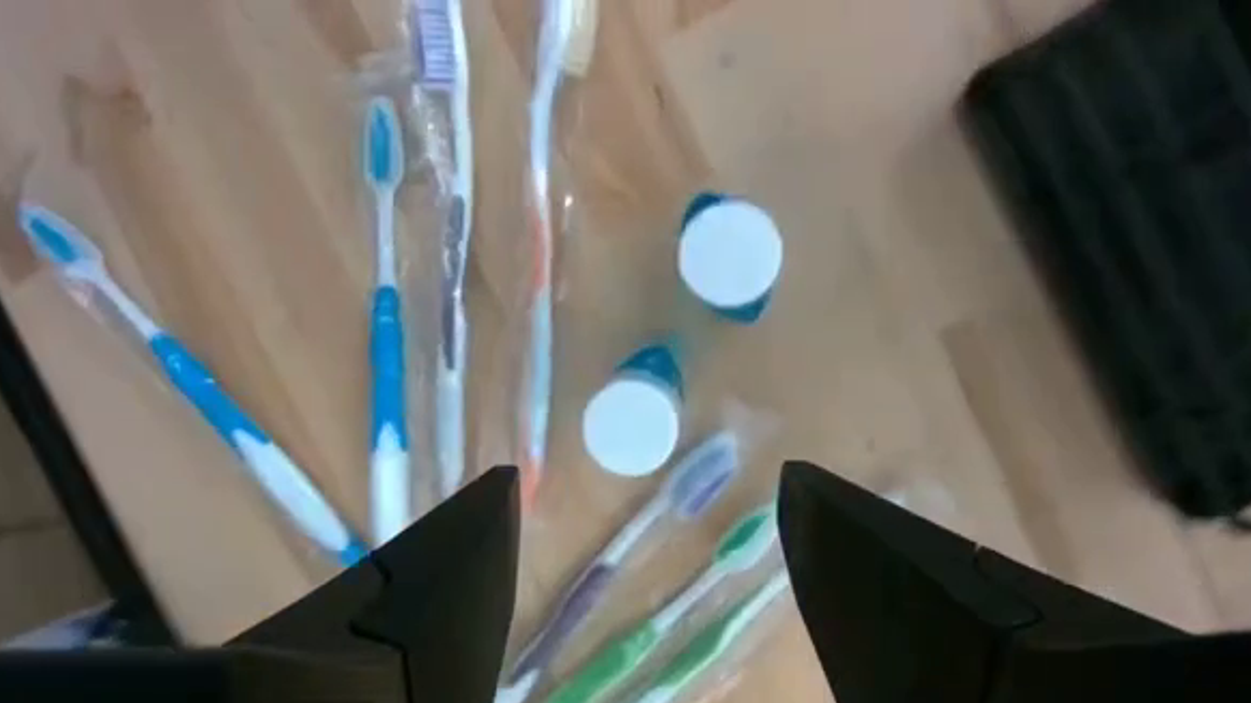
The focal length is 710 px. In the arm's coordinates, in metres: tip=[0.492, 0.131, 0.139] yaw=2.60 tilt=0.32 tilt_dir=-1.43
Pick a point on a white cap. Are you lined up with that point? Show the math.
White cap: at (630, 426)
Spot straight below the gripper: (711, 389)
Gap right in the image ≈ -0.014 m
Gap up in the image ≈ 0.002 m
Image right, in the arm's axes = (cos(yaw), sin(yaw)) = (cos(2.60), sin(2.60)) = (-0.857, 0.516)
Image up, in the arm's axes = (-sin(yaw), cos(yaw)) = (-0.516, -0.857)
Move = gap right * image right + gap up * image up = -0.014 * (-0.857, 0.516) + 0.002 * (-0.516, -0.857) = (0.011, -0.009) m
New position = tip + move = (0.492, 0.131) + (0.011, -0.009) = (0.503, 0.122) m
Length of the move = sqrt(0.011^2 + (-0.009)^2) = 0.014 m
Lined up (within 0.02 m)? 0.014 < 0.02, so yes
